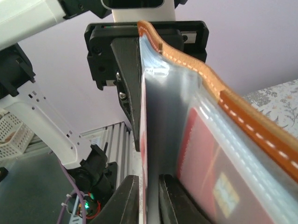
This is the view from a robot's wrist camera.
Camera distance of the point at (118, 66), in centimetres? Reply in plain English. Measured from the camera, the point at (118, 66) is 13.5 cm away.
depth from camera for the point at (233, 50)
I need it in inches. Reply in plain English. The depth of the point at (233, 50) is 25.8 in.
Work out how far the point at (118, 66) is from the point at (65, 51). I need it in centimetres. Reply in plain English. Straight-line distance, the point at (118, 66) to the point at (65, 51): 57.8 cm.
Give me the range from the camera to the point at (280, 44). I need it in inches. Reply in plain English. The depth of the point at (280, 44) is 25.7 in.
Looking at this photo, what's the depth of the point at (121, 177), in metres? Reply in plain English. Relative to the camera, the point at (121, 177) sits at a depth of 0.570 m.
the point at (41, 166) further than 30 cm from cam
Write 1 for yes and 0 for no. 1
